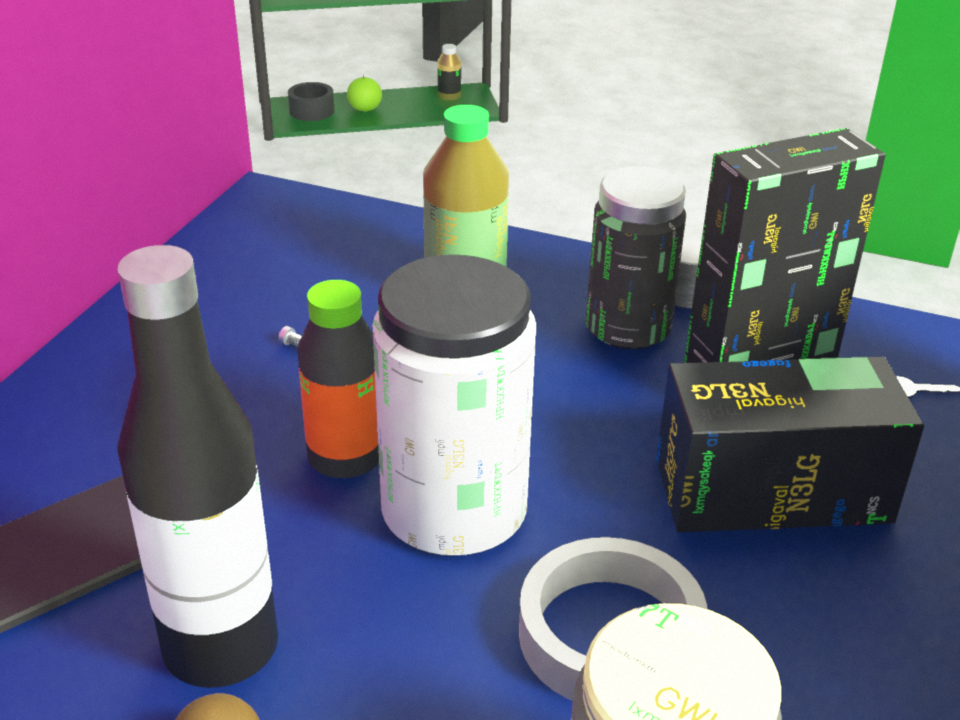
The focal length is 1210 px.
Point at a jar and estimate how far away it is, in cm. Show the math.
Pixel: (635, 256)
Edges: (625, 348), (645, 167)
Size in the image = sqrt((645 - 625)^2 + (348 - 167)^2) = 182 px
Physical size ≈ 12.4 cm
Depth = focal length * physical size / size in the image = 1210 * 12.4 / 182 = 82.4 cm
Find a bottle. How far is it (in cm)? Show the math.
Pixel: (466, 190)
Edges: (423, 185), (508, 185)
Size in the image = 508 - 423 = 85 px
Physical size ≈ 5.8 cm
Depth = focal length * physical size / size in the image = 1210 * 5.8 / 85 = 82.6 cm
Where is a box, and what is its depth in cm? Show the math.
Pixel: (782, 248)
Edges: (702, 236), (860, 258)
Size in the image = sqrt((860 - 702)^2 + (258 - 236)^2) = 160 px
Physical size ≈ 10.3 cm
Depth = focal length * physical size / size in the image = 1210 * 10.3 / 160 = 77.9 cm
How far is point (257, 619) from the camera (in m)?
0.598
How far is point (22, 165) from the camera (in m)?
0.783
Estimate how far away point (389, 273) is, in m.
0.920
